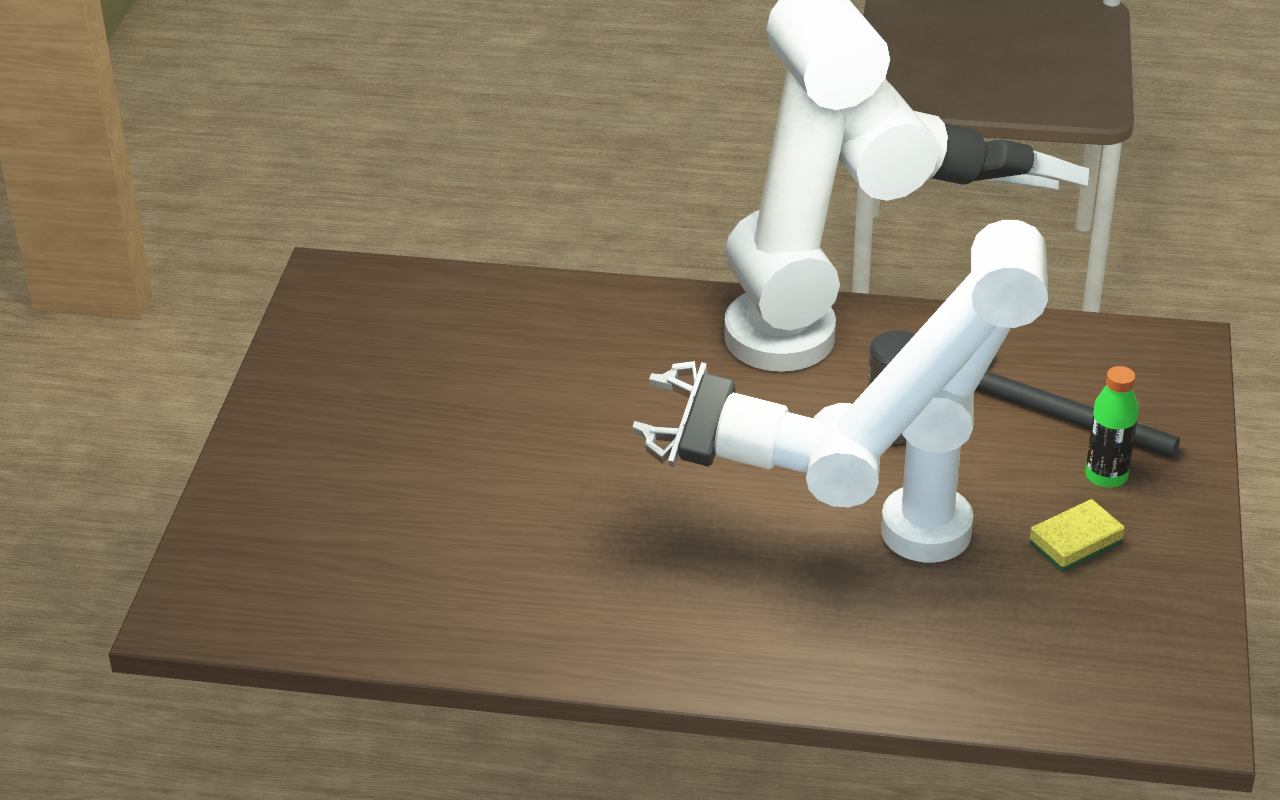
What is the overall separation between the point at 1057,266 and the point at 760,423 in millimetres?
1840

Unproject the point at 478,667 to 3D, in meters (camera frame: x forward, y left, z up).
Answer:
(2.482, 0.167, -0.277)

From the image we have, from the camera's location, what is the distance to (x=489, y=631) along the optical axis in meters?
2.522

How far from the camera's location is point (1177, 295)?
4144 millimetres

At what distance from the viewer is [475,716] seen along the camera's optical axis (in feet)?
11.149

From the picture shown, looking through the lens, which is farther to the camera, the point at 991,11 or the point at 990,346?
the point at 991,11

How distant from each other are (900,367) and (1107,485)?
0.379m

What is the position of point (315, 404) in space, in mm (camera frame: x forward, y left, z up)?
(2819, 382, -5)

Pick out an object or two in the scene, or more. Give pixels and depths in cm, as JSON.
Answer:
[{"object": "bottle", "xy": [1113, 430], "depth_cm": 263.4}]

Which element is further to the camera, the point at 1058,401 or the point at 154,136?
the point at 154,136

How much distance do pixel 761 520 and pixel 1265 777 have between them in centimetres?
104.0

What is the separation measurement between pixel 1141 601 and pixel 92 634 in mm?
1674

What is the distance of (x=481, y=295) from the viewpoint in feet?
9.779

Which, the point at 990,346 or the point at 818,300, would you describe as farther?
the point at 818,300

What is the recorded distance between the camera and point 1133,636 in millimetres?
2503

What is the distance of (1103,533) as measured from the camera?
101.98 inches

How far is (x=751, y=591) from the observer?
2.564 meters

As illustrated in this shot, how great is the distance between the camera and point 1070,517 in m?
2.611
